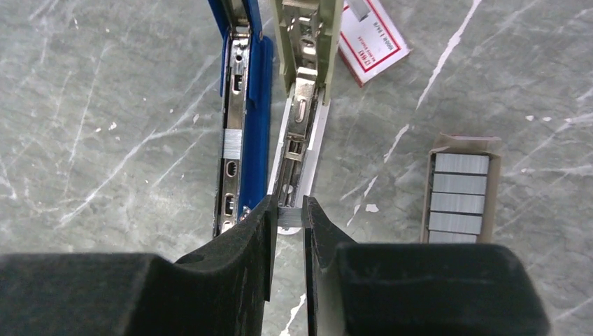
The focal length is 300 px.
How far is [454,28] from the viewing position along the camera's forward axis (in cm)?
20.4

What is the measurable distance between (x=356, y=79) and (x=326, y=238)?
0.145m

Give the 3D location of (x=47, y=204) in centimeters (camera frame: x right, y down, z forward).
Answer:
(-20.6, 3.0, 24.3)

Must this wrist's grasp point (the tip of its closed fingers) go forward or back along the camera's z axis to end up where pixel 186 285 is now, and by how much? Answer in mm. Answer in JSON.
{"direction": "back", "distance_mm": 106}

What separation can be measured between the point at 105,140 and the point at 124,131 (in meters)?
0.017

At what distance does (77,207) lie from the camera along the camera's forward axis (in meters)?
0.240

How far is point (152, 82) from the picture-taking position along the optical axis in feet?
0.745

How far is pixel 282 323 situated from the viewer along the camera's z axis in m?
0.229

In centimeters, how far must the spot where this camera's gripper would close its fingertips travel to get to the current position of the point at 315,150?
6.5

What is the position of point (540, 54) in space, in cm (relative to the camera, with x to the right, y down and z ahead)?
(15.8, -7.5, 19.9)

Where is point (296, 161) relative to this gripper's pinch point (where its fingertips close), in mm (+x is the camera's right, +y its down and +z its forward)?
(2, -22, 45)

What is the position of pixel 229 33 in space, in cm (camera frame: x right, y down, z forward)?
(-4.6, -8.3, 19.0)

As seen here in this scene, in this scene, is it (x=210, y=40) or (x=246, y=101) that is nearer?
(x=246, y=101)

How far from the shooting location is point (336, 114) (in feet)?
0.706

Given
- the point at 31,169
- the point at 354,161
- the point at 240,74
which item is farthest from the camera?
the point at 31,169

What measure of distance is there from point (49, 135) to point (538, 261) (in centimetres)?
37.7

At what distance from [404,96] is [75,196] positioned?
0.866 feet

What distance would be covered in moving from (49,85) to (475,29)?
1.045 ft

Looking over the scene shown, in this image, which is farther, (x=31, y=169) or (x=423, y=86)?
(x=31, y=169)

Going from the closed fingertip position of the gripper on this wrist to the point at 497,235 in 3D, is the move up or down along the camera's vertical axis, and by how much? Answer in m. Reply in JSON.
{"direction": "down", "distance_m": 0.029}

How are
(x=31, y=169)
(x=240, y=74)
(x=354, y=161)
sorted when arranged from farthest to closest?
(x=31, y=169)
(x=354, y=161)
(x=240, y=74)

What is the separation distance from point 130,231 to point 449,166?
0.795 ft

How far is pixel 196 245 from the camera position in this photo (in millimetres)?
232

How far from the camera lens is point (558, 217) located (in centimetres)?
20.5

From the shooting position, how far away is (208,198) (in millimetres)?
229

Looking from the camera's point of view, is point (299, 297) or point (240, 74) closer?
point (240, 74)

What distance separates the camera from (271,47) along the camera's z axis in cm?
21.4
